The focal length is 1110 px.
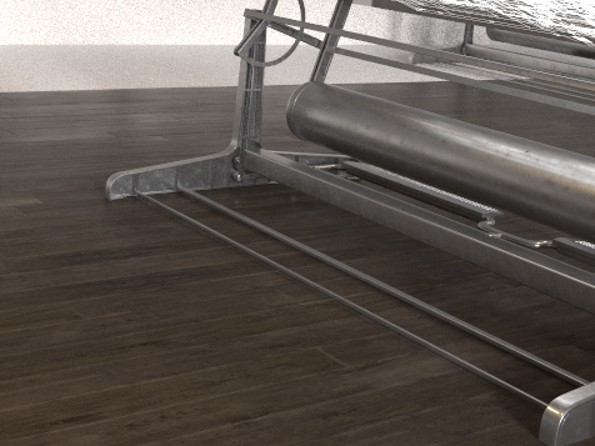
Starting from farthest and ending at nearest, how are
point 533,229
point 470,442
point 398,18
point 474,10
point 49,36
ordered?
point 398,18 → point 49,36 → point 533,229 → point 474,10 → point 470,442

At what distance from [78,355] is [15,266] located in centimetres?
55

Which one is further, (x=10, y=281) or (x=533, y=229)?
(x=533, y=229)

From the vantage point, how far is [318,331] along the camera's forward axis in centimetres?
245

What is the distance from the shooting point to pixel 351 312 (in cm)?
258

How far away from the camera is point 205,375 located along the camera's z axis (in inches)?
85.7

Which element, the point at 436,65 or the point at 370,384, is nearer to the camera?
the point at 370,384

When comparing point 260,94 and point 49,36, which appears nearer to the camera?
point 260,94

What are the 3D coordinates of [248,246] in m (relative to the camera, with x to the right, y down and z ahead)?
(-0.13, 0.06, 3.00)

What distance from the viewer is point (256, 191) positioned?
3.58m

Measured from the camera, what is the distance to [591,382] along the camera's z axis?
2092mm

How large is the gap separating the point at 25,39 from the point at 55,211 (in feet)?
12.0

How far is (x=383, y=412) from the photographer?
209cm

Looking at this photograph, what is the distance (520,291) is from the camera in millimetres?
2848

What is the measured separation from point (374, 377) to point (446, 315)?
1.28ft

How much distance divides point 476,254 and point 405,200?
910 mm

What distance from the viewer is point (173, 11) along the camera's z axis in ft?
23.1

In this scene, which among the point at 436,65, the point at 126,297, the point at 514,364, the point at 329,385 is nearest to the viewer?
the point at 329,385

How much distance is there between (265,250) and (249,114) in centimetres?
71

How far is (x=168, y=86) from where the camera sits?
5.47m

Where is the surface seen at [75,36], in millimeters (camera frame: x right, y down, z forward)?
(-1364, -1140, 6698)

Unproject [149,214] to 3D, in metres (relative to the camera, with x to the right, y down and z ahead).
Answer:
(-0.43, -0.03, 3.22)

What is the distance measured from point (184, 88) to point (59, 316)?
10.4 feet
